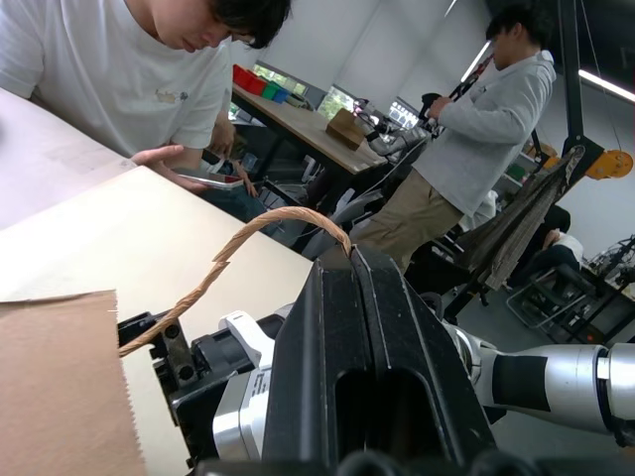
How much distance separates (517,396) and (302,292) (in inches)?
12.78

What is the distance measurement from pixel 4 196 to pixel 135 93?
40.6 cm

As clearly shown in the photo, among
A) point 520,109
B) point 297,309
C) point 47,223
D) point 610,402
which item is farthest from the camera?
point 520,109

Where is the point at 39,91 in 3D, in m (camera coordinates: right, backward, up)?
(-0.510, -0.707, 0.270)

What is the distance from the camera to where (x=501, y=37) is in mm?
1358

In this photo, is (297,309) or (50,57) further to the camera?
(50,57)

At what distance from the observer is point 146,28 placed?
701 millimetres

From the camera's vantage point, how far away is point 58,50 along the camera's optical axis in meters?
0.66

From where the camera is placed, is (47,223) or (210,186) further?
(210,186)

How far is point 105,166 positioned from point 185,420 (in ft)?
1.76

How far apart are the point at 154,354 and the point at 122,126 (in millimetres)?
711

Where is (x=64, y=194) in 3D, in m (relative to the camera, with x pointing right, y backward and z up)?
(-0.312, -0.478, 0.055)

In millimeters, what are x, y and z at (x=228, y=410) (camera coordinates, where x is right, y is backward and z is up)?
(-36, -155, -68)

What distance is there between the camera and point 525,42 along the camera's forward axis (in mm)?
1326

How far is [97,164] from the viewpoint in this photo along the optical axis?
58.6cm

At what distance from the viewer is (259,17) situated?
61.7 cm

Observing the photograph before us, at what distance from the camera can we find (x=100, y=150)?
632mm

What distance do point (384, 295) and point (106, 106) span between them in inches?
32.52

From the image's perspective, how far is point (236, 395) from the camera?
16.2 cm

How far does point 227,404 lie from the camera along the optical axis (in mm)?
158

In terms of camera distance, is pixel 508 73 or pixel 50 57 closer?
pixel 50 57

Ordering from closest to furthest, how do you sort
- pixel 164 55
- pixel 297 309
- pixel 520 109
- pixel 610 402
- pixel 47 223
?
pixel 297 309, pixel 610 402, pixel 47 223, pixel 164 55, pixel 520 109

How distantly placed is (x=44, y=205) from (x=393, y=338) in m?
0.50
